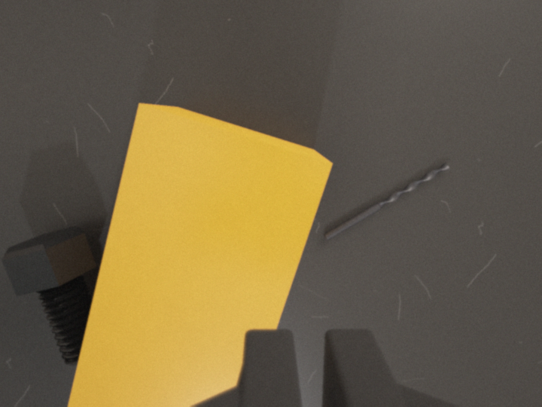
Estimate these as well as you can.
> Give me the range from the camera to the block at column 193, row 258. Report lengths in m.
0.136
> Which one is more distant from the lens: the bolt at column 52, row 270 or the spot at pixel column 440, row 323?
spot at pixel column 440, row 323
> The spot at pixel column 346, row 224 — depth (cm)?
18.7
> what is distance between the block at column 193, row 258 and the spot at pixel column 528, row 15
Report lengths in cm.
17.0
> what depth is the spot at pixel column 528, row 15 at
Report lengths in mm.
172
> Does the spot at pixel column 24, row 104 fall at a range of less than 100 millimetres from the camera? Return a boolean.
False
